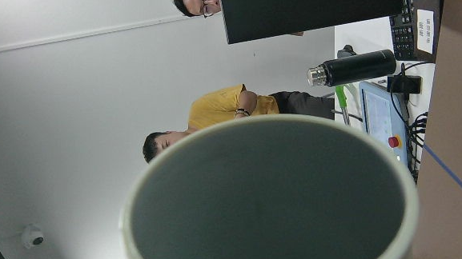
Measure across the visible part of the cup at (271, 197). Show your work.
True size ≈ 8.2 cm
Edge pixels: (127, 197), (416, 197)
Apparent size = 416 − 127 = 289 px
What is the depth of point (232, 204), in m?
0.141
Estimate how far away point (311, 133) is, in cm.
13.0
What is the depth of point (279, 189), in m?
0.140
